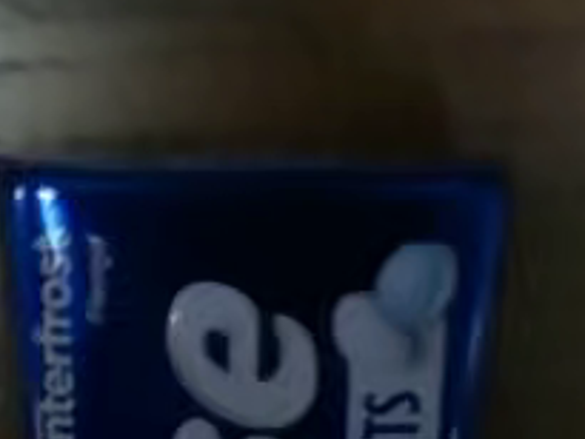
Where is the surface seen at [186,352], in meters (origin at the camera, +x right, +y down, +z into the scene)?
(-0.008, 0.010, 0.068)

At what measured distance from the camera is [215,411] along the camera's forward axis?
68 mm

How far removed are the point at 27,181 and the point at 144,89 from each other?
0.025 meters

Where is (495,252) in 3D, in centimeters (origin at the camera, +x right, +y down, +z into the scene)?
(1.5, 0.3, 7.1)

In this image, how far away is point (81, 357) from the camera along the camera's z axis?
6.7 centimetres

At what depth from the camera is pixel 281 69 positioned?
0.090m

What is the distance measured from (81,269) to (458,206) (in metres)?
0.028

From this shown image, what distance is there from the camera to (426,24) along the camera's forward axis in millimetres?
90

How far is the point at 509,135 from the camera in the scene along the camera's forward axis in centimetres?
9.1

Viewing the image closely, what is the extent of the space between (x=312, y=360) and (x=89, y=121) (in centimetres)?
3.6

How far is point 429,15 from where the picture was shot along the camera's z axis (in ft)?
0.295

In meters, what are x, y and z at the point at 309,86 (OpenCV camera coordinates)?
(0.002, -0.012, 0.090)

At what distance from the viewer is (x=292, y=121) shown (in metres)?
0.090

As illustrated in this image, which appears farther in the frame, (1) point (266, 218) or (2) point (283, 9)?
(2) point (283, 9)

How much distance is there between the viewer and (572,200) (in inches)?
3.64

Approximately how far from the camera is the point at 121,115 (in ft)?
0.294

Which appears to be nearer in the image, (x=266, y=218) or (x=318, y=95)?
(x=266, y=218)

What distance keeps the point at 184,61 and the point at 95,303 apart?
0.031 metres
